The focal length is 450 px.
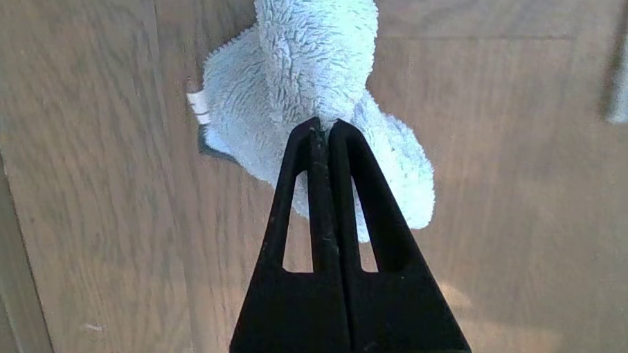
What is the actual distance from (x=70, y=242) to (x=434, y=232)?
258 mm

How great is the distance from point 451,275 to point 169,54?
25.2cm

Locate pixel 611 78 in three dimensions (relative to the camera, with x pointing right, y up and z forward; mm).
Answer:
(178, 59, 281)

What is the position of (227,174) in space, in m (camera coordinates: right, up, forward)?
(-0.059, 0.001, 0.300)

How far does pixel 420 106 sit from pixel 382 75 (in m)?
0.032

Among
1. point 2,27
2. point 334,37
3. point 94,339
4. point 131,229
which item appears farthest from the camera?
point 94,339

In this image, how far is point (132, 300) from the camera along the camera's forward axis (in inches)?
13.33

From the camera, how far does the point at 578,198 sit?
0.319m

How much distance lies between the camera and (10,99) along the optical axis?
0.273 m

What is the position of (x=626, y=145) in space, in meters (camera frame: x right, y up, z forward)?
(0.201, 0.021, 0.303)

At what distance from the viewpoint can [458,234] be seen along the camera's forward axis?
1.078 feet

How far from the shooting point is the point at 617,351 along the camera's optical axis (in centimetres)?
38.1

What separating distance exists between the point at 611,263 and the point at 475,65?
188mm

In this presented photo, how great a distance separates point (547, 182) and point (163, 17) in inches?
10.66

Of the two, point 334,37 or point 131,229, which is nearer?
point 334,37

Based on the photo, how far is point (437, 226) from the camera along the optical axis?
326mm

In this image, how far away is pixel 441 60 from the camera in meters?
0.274

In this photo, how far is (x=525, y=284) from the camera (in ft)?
1.146

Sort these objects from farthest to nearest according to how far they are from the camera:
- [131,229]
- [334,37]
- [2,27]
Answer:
[131,229], [2,27], [334,37]

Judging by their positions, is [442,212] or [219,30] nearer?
[219,30]

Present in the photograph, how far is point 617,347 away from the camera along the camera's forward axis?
380mm
